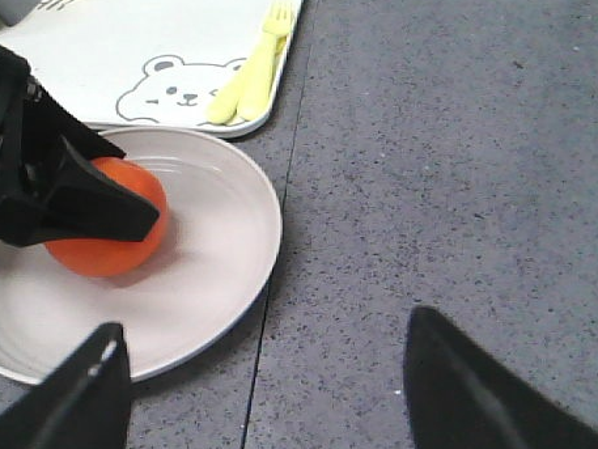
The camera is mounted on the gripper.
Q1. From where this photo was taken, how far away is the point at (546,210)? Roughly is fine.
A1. About 40 cm.

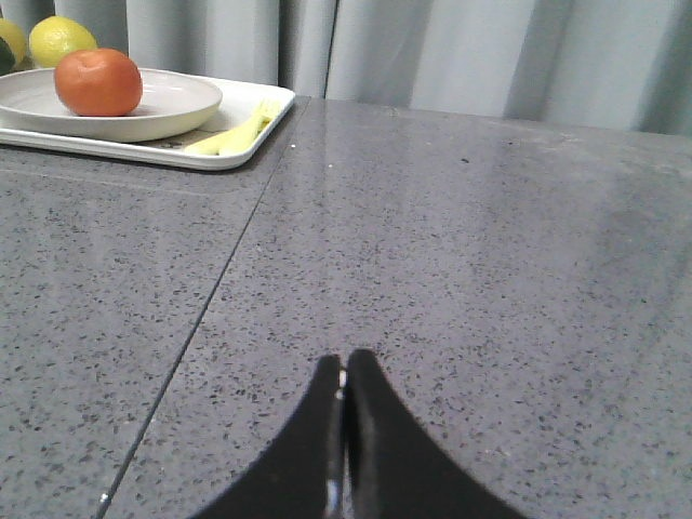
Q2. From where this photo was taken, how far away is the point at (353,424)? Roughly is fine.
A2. About 9 cm.

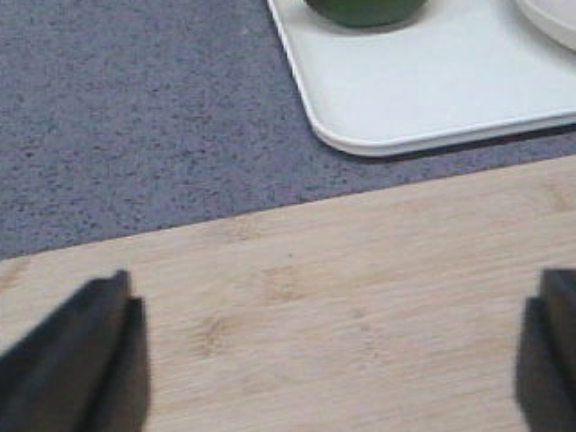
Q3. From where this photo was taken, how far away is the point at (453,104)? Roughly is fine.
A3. About 44 cm.

